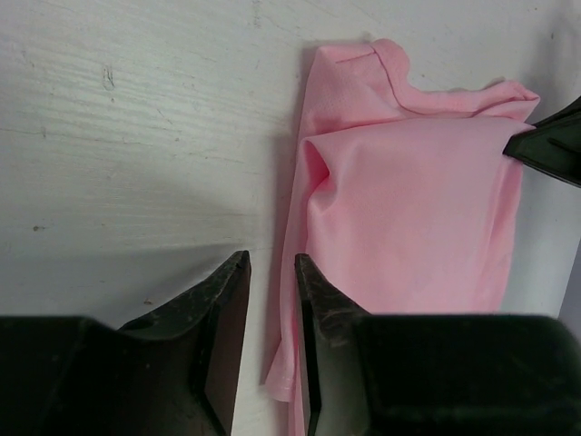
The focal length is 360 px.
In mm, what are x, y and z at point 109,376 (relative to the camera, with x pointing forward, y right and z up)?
(42, -21, -19)

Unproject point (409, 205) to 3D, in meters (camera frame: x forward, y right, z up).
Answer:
(0.202, 0.071, 0.009)

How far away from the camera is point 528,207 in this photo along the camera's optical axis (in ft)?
1.337

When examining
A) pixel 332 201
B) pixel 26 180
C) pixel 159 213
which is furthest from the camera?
pixel 332 201

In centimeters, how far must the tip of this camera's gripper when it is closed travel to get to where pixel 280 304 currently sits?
3.9

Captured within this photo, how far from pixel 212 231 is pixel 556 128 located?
0.304m

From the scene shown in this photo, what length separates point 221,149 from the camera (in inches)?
5.68

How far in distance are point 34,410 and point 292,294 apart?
14.8cm

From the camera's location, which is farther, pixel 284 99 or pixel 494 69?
pixel 494 69

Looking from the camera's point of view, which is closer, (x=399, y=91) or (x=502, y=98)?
(x=399, y=91)

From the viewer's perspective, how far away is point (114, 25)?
111 millimetres

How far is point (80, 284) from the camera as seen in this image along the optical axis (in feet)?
0.399

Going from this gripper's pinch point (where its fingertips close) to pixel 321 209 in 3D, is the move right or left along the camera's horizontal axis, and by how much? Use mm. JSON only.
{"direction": "right", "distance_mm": 22}

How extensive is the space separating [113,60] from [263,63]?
0.060 m

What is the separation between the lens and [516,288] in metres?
0.445

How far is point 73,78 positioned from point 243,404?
6.46 inches

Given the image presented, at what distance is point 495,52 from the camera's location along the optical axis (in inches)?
10.83

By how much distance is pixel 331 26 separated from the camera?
0.548 ft

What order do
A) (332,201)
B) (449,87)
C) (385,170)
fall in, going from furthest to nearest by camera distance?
(449,87)
(385,170)
(332,201)

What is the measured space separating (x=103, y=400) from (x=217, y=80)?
0.122m

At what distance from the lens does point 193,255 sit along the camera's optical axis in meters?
0.147

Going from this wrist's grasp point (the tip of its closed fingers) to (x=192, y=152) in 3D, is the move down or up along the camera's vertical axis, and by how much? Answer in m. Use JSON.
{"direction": "up", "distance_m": 0.043}

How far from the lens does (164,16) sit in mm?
120

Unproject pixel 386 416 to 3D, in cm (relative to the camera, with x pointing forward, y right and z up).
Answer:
(3.1, 0.9, -1.7)

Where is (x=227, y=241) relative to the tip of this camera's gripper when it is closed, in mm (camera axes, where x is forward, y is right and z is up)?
(6, -19, 8)

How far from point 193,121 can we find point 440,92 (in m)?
0.180

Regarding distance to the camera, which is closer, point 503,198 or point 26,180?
point 26,180
